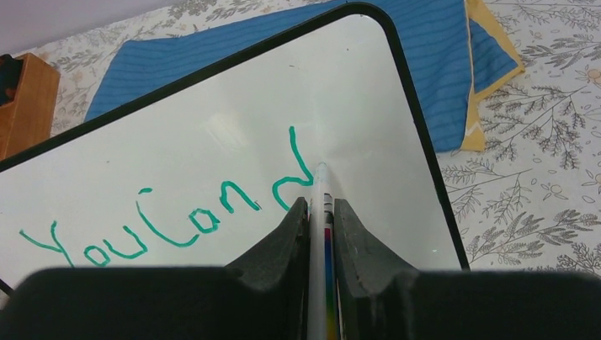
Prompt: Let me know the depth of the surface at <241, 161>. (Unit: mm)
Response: 212 millimetres.

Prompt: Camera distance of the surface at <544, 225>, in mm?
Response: 287 millimetres.

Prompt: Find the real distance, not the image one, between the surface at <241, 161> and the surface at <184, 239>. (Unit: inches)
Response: 2.7 inches.

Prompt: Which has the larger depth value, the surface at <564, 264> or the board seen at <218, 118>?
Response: The surface at <564, 264>.

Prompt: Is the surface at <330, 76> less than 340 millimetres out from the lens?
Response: Yep.

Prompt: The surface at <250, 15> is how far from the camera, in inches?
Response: 19.5 inches.

